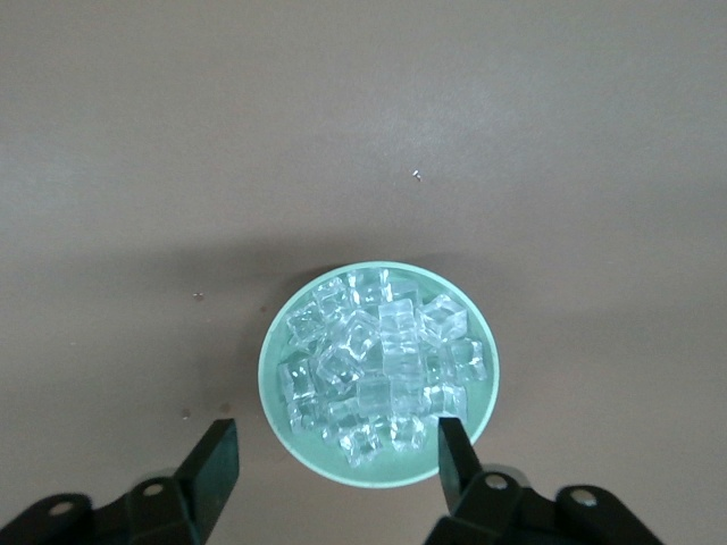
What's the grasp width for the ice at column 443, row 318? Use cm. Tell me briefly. roughly 2.9 cm
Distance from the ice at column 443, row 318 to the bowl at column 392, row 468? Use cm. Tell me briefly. Close to 9.7 cm.
